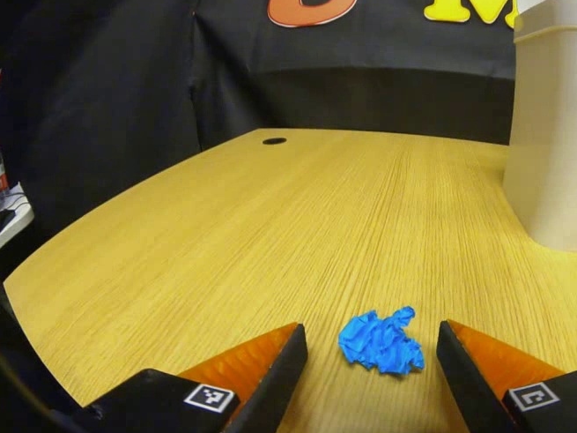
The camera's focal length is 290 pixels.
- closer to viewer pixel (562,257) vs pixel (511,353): Pixel (511,353).
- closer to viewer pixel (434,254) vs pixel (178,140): Pixel (434,254).
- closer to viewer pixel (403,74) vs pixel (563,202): Pixel (563,202).
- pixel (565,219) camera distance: 15.6 cm.
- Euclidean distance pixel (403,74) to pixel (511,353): 62.1 cm.
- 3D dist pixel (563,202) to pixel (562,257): 6.0 cm.
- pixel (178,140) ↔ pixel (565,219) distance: 87.4 cm.
